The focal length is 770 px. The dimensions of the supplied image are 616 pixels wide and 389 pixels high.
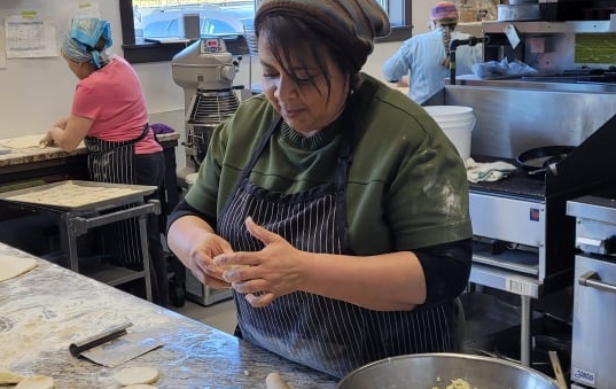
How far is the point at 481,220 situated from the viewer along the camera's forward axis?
2.98 meters

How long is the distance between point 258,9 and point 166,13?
397cm

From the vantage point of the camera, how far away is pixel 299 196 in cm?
138

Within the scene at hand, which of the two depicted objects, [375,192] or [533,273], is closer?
[375,192]

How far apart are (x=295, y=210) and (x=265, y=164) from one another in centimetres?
12

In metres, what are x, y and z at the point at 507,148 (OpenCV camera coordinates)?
(0.89, -0.21, 3.47)

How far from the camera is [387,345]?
4.53 ft

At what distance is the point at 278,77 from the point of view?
1256 mm

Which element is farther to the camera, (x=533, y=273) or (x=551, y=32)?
(x=551, y=32)

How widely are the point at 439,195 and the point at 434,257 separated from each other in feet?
0.33

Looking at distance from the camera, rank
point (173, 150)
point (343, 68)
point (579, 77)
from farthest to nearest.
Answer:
point (173, 150), point (579, 77), point (343, 68)

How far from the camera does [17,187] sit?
3.75 metres

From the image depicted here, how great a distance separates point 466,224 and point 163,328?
2.28ft

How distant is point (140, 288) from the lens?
415cm

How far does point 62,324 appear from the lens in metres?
1.66

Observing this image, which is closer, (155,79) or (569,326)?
(569,326)

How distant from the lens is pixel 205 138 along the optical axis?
4.24 metres

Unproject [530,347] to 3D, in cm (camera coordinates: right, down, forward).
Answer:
(84, 58, 293)

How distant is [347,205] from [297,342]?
28cm

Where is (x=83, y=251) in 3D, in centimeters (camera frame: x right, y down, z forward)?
(-134, 34, 456)

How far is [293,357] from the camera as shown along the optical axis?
1425 mm

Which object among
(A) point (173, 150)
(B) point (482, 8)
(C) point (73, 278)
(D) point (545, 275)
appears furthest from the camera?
(B) point (482, 8)

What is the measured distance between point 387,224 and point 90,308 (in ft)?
2.60
